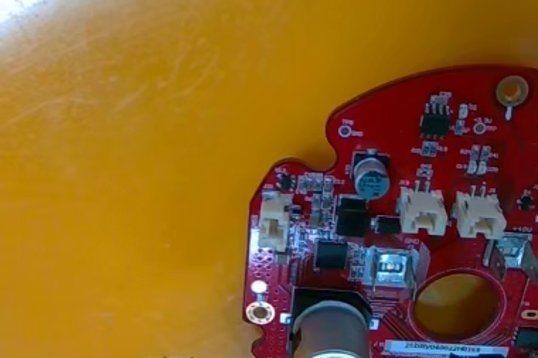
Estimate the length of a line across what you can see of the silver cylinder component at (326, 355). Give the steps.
True span: about 1.4 cm
Edge pixels: (293, 355), (368, 355)
Apparent span = 368 - 293 = 75 px
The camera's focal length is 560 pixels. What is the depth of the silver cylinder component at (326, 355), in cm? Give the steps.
Distance = focal length * true span / apparent span = 560 * 1.4 / 75 = 10.5 cm
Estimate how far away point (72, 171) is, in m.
0.12
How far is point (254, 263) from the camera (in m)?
0.11
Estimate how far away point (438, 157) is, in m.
0.10
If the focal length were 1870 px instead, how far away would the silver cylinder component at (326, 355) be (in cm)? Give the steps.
Distance = focal length * true span / apparent span = 1870 * 1.4 / 75 = 34.9 cm
